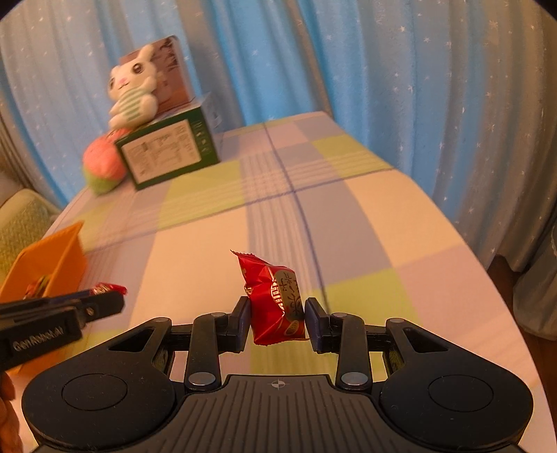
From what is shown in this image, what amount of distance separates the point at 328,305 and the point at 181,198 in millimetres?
326

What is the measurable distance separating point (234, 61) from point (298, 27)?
0.221 meters

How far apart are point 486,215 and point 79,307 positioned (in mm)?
1205

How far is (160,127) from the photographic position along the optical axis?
444 mm

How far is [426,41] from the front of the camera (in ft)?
1.594

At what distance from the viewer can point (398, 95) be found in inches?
24.11

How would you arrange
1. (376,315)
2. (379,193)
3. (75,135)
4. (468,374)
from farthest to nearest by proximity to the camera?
(75,135) → (379,193) → (376,315) → (468,374)

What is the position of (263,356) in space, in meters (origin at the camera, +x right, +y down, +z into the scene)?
(-0.012, 0.098, 0.209)

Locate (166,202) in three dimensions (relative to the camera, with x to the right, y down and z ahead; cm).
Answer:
(-20.0, -7.0, 44.1)

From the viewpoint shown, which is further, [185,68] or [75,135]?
[75,135]

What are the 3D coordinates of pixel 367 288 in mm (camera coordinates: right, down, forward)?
(86, 45, 237)

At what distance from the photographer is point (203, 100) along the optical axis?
0.501 metres

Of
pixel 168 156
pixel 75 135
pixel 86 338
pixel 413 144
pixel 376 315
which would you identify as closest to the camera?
pixel 376 315

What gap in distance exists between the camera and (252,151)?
52.6 cm

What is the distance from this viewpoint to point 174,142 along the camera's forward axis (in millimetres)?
468

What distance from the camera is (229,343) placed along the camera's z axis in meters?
0.091

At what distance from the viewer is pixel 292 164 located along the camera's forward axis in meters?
0.443

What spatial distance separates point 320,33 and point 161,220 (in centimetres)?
63.7

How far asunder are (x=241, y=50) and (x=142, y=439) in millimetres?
840

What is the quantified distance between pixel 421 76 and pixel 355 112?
251 millimetres

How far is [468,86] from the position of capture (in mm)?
542

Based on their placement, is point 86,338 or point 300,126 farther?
point 300,126

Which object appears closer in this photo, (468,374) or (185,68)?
(468,374)
